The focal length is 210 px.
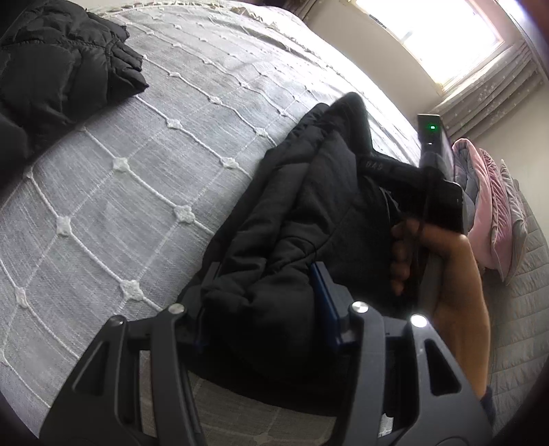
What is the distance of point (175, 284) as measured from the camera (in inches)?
4.96

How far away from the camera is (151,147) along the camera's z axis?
152 millimetres

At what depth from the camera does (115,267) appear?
0.109 meters

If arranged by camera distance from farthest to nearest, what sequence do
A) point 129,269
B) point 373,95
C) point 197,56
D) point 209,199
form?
1. point 373,95
2. point 197,56
3. point 209,199
4. point 129,269

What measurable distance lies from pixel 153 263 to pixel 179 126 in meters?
0.127

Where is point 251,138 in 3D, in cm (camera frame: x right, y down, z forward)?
(-1.6, -8.5, 21.2)

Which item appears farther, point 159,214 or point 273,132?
point 273,132

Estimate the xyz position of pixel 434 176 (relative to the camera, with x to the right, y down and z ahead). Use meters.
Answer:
(0.145, -0.036, 0.136)

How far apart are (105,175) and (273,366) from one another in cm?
17.0

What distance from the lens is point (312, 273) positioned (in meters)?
0.109

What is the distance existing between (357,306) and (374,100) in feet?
2.585

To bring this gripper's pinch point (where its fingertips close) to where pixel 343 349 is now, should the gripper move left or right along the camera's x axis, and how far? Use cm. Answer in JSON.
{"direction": "right", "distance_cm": 2.8}

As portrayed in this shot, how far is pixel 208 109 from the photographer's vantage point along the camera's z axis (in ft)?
0.654

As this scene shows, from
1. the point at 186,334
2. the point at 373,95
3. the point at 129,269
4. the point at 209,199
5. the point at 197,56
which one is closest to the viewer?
the point at 186,334

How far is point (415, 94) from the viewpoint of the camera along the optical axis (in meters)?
1.627

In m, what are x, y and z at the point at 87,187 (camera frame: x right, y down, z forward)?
(-0.133, -0.023, 0.114)

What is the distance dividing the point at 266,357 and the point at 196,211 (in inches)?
4.41

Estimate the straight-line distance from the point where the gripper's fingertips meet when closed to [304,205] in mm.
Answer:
52

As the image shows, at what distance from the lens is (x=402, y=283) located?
0.551ft

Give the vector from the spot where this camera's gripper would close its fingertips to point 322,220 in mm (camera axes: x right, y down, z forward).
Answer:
(39, -33, 13)

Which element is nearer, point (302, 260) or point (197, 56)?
point (302, 260)

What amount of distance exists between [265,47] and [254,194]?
410mm

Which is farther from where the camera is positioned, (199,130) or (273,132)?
(273,132)

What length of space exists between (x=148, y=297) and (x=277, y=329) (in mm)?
85

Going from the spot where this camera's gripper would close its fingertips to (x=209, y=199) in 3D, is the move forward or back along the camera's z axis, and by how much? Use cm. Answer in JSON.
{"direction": "forward", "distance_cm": 3.2}

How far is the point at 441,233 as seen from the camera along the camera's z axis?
0.134 metres

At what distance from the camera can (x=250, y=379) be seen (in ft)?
0.349
